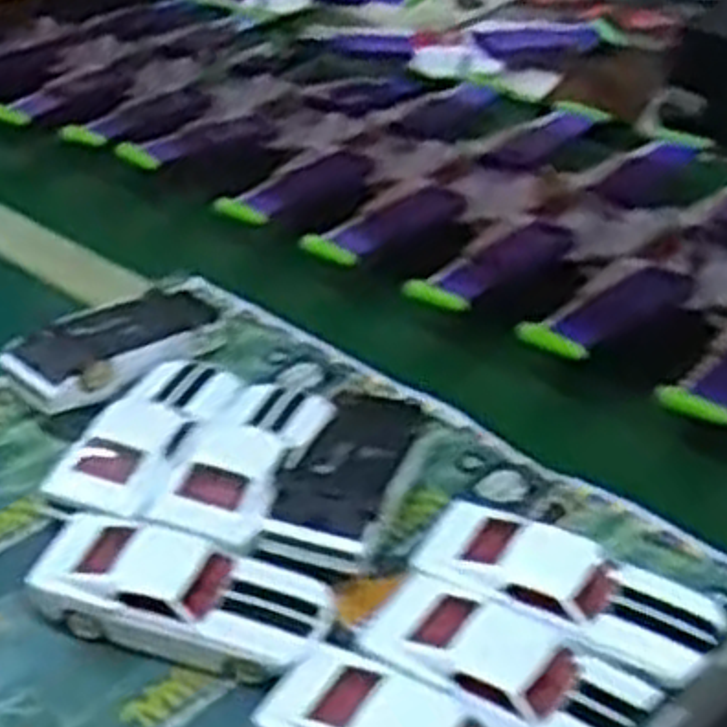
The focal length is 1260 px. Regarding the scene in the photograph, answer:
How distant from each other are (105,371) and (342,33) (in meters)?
0.497

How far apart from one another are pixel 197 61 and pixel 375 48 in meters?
0.149

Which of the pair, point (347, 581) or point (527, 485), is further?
point (527, 485)

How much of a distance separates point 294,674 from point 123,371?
227 millimetres

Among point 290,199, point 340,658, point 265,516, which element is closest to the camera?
point 340,658

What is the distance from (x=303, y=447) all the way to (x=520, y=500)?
11.2 centimetres

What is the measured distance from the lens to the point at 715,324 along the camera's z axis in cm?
73.5

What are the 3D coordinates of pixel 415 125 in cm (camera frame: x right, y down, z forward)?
(3.9, -17.9, 97.4)

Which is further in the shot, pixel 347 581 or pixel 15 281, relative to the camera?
pixel 15 281

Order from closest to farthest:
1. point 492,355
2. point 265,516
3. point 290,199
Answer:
point 265,516 < point 492,355 < point 290,199

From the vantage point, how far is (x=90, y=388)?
666 mm

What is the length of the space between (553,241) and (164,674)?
396mm

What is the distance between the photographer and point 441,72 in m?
1.034

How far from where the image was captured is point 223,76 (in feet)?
3.350

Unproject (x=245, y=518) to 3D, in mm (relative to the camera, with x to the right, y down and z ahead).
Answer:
(-54, 71, 573)

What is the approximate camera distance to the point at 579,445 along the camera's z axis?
0.720m

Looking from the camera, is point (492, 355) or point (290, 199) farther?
point (290, 199)

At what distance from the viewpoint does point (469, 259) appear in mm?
779

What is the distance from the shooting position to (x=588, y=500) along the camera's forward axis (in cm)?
63.0

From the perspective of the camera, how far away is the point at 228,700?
0.525 metres

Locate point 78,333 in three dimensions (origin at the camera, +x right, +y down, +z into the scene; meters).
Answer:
(-0.159, -0.017, 0.695)

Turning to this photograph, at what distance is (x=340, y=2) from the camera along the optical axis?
116.5cm

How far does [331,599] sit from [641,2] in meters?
0.860
